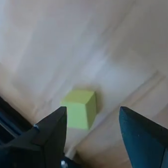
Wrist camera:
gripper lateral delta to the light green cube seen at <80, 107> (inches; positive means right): -0.4
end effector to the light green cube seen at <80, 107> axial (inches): 1.9
